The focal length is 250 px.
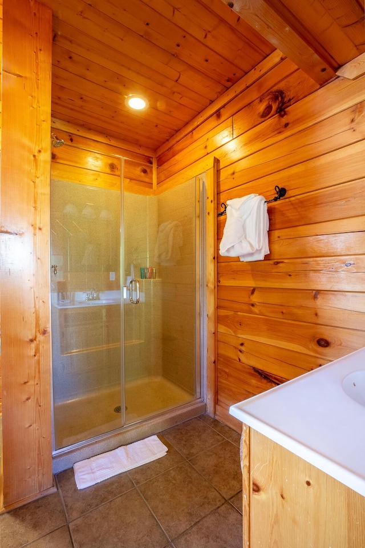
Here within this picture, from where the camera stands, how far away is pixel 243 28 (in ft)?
4.86

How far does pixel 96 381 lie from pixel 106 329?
1.48ft

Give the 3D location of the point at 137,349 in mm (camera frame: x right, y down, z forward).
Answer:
(-428, 723, 2406)

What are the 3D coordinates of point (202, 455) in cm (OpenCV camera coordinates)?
(13, 119, 165)

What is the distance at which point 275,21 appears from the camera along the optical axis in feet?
3.42

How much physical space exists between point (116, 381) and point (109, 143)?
7.74 feet

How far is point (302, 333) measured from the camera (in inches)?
57.4

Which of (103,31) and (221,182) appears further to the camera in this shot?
(221,182)

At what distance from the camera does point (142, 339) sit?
2.44 metres

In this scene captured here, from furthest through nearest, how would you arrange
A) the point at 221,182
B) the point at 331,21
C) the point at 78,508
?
the point at 221,182, the point at 78,508, the point at 331,21

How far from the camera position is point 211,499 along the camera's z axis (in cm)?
133

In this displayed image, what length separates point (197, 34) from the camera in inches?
60.7

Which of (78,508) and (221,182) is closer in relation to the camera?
(78,508)

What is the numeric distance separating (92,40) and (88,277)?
1.63 meters

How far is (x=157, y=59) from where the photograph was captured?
5.62 ft

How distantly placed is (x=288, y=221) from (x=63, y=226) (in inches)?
65.8

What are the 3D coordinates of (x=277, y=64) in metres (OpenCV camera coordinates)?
(0.61, -1.34, 1.61)

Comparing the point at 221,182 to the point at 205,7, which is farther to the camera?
the point at 221,182

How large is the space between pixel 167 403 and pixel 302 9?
252cm

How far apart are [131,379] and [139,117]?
239 cm

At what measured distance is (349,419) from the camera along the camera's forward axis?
0.54 m

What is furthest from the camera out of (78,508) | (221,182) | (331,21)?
(221,182)

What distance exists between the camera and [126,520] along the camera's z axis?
1214 mm
